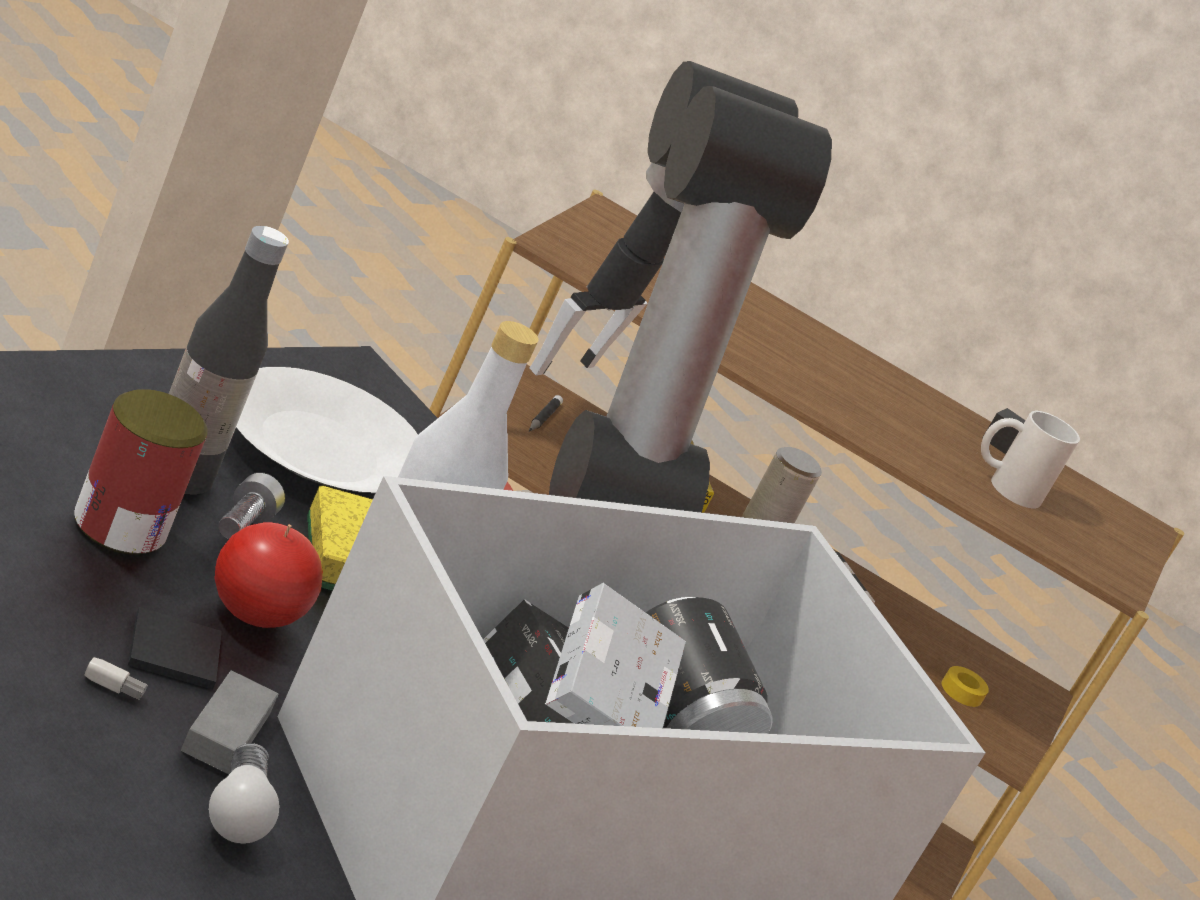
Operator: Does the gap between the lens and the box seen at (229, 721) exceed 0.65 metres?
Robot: Yes.
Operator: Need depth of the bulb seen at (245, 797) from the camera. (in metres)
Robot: Around 1.50 metres.
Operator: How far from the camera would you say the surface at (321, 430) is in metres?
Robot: Somewhere near 2.02 metres.
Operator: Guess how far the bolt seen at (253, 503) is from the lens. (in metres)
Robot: Maybe 1.83 metres.
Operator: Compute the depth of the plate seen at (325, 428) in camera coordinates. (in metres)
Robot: That's 2.02 metres.
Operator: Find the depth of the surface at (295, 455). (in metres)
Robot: Roughly 1.96 metres from the viewpoint.
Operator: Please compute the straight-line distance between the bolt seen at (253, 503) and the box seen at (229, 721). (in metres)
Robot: 0.28 metres
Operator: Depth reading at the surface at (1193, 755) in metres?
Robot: Roughly 4.25 metres from the viewpoint.
